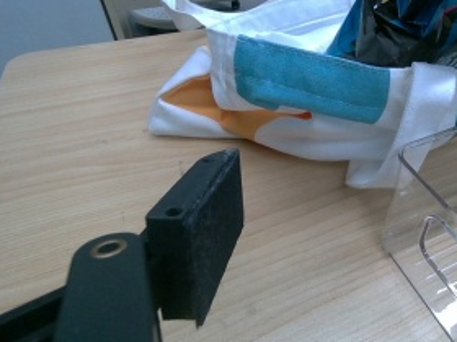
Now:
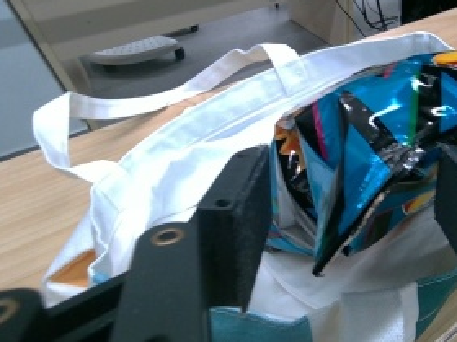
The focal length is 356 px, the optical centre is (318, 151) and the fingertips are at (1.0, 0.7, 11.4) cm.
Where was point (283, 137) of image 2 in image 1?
out of view
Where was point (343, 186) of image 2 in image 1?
out of view
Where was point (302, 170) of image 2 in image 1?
out of view
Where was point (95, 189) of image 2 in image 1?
[210, 29]
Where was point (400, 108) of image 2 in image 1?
out of view
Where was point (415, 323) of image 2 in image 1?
out of view
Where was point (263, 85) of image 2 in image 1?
out of view
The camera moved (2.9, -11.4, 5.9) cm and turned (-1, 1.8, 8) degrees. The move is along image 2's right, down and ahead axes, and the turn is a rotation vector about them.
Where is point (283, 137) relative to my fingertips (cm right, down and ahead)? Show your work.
Match in image 1: out of view, so can't triangulate
Depth ≈ 17.2 cm
Right of the camera = (x - centre x) × depth / focal length = (283 - 318) × 17.2 / 356 = -1.7 cm
Down from the camera = (y - centre y) × depth / focal length = (137 - 151) × 17.2 / 356 = -0.7 cm
Offset = (right, down, depth) - fingertips = (-1.7, -0.7, 17.2) - (1.0, 0.7, 11.4) = (-2.7, -1.4, 5.8) cm
Between the fingers? no
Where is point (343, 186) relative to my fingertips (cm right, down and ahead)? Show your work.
Match in image 1: out of view, so can't triangulate
Depth ≈ 9.7 cm
Right of the camera = (x - centre x) × depth / focal length = (343 - 318) × 9.7 / 356 = 0.7 cm
Down from the camera = (y - centre y) × depth / focal length = (186 - 151) × 9.7 / 356 = 1.0 cm
Offset = (right, down, depth) - fingertips = (0.7, 1.0, 9.7) - (1.0, 0.7, 11.4) = (-0.3, 0.3, -1.7) cm
Between the fingers? yes
